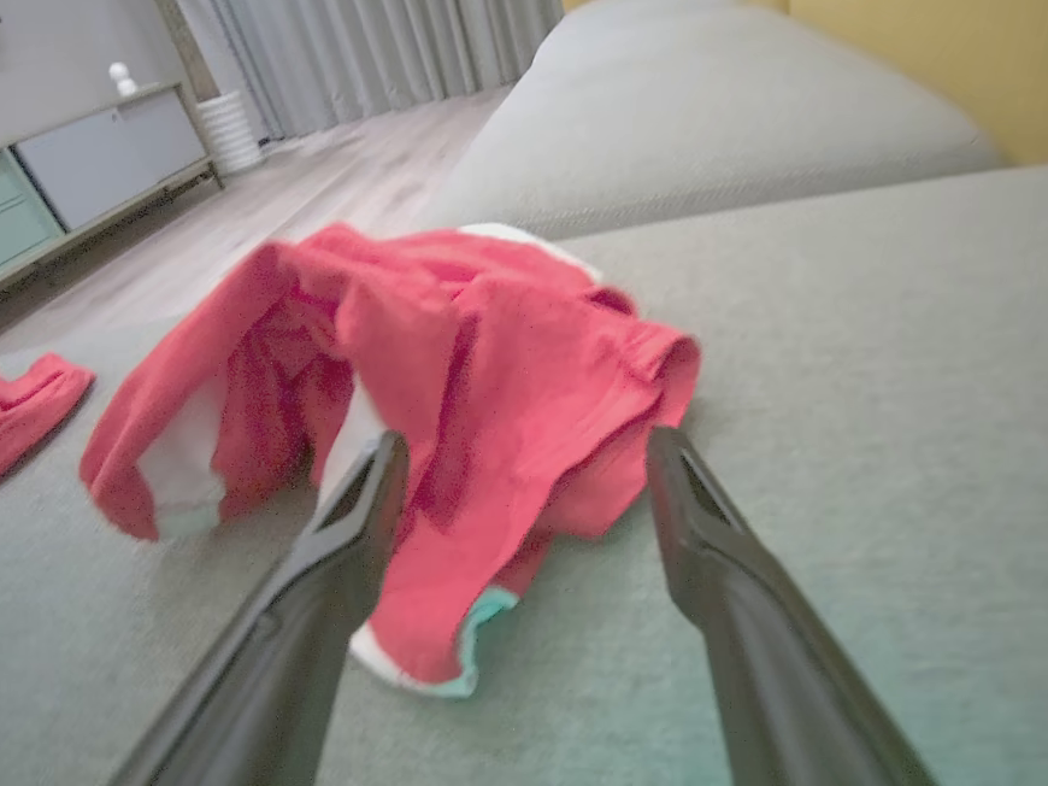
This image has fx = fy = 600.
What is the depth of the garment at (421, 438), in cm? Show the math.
Real size ≈ 13.2 cm
Opposite edges: (195, 310), (595, 536)
Size in pixels = √((595 − 195)² + (536 − 310)²) = 459 px
Depth = focal length × real size ÷ size in pixels = 600 × 13.2 ÷ 459 = 17.3 cm
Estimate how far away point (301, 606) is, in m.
0.081
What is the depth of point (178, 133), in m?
2.568
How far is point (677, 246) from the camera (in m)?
0.338
